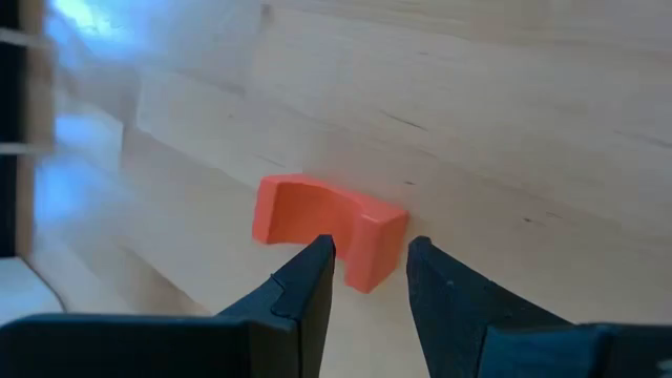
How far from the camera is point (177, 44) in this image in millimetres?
233

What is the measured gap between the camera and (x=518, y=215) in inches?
4.96

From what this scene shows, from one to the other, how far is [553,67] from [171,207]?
25.1 centimetres

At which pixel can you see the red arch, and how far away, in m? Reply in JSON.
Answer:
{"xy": [328, 225], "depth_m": 0.157}

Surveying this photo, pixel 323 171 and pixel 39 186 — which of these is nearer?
pixel 323 171

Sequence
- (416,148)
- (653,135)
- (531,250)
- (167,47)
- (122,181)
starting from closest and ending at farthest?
(653,135) → (531,250) → (416,148) → (167,47) → (122,181)

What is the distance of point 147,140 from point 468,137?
242 mm

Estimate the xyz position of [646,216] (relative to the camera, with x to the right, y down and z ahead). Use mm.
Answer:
(97, 8, 106)

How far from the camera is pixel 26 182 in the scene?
0.35 meters

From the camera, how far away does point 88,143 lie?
0.31m

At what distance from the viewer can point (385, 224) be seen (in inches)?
5.25

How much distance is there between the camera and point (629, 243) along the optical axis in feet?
0.36

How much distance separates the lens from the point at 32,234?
14.08 inches

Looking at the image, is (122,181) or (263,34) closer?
(263,34)

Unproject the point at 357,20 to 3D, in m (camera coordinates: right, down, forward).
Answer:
(0.009, -0.078, 0.154)

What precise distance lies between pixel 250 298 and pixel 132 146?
0.882ft

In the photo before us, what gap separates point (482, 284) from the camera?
2.77 inches
